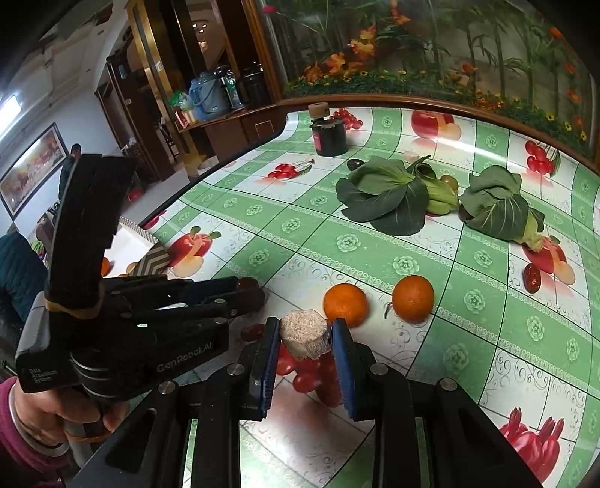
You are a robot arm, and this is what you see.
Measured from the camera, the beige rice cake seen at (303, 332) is 0.111 m away.
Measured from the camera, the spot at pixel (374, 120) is 0.358 m away.
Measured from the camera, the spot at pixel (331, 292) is 0.157 m away.
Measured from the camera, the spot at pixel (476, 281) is 0.156 m away.
